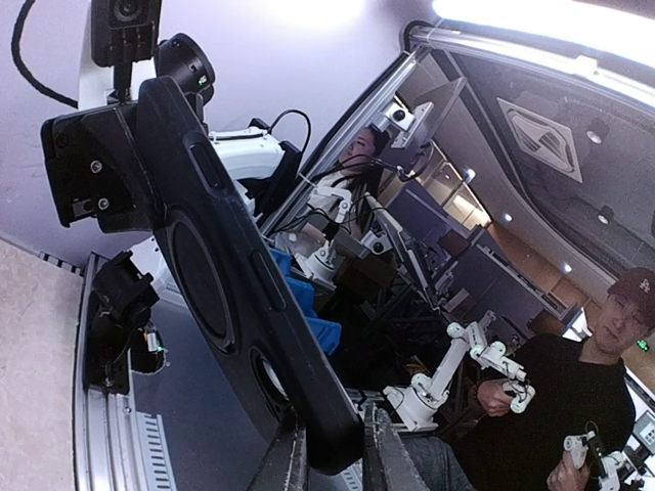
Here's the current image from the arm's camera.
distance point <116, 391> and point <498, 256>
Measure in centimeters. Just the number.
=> 358.9
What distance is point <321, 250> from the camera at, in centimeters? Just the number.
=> 143.7
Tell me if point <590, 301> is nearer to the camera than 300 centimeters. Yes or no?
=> no
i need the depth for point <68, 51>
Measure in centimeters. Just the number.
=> 40.3
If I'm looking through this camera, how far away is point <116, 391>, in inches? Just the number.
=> 16.0
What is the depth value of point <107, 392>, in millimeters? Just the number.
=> 402
